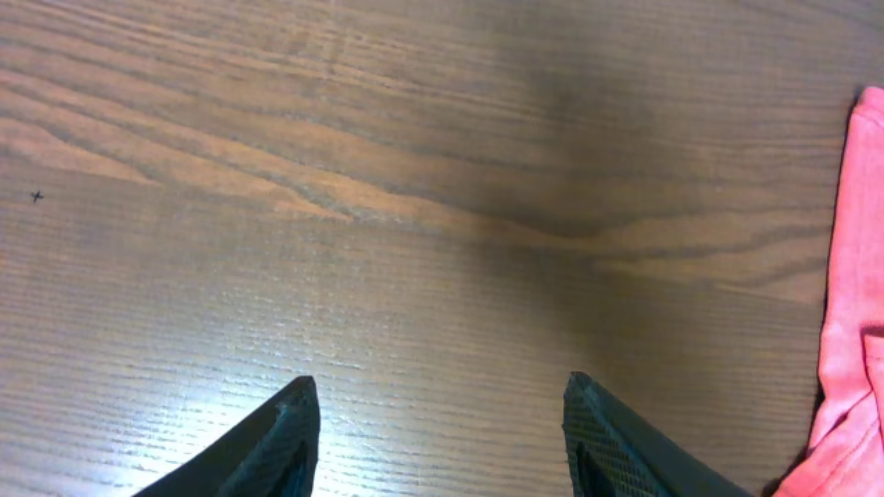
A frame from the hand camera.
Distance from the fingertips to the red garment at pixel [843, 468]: 28.3 centimetres.
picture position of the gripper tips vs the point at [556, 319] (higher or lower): Lower.
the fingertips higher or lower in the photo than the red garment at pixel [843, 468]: Higher.
